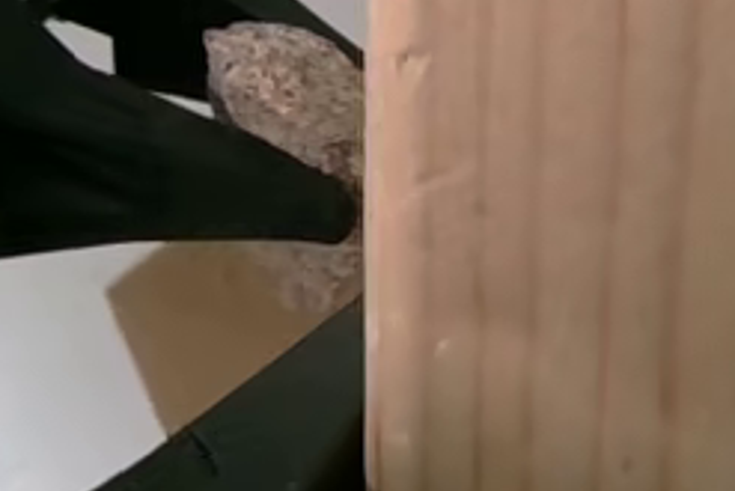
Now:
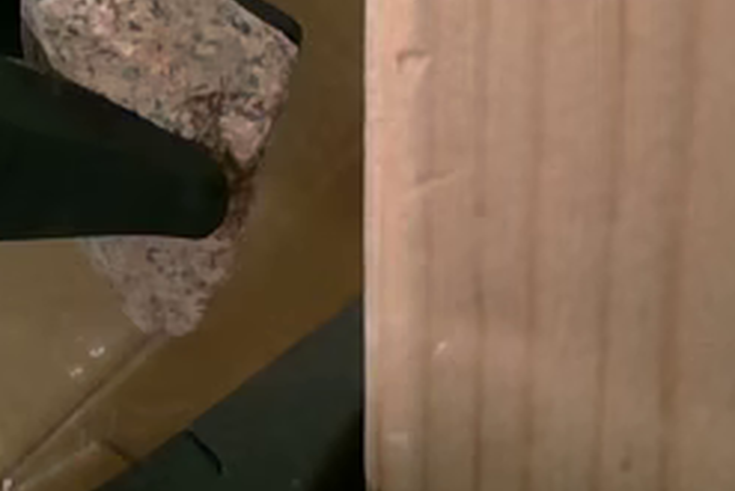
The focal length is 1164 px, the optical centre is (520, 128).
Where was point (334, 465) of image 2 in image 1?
on the gripper
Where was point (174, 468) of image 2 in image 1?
on the gripper
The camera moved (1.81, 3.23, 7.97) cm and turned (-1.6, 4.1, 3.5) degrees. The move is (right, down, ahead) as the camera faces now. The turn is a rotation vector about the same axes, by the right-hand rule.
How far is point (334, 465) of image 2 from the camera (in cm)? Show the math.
Match in image 1: it moves with the camera, so can't triangulate
Depth ≈ 7.3 cm
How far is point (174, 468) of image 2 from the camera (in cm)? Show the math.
Match in image 1: it moves with the camera, so can't triangulate
Depth ≈ 7.0 cm
